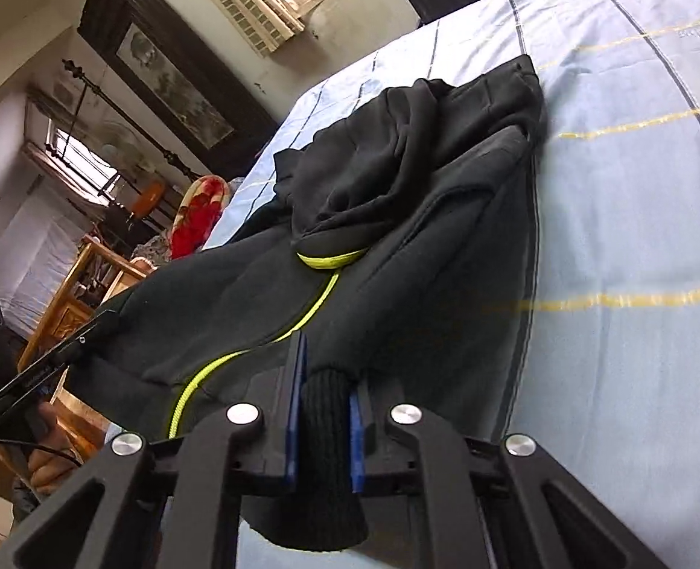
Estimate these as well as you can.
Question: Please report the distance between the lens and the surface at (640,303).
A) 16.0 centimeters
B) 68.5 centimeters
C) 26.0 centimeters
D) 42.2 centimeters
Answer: A

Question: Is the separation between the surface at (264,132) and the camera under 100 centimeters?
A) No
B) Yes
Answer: A

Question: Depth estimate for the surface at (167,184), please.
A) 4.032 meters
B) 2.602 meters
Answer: B

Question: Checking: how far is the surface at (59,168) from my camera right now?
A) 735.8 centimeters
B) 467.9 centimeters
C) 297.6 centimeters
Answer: C

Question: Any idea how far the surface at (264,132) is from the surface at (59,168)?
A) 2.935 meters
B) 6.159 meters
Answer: A

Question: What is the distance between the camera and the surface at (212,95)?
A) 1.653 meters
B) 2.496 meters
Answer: A

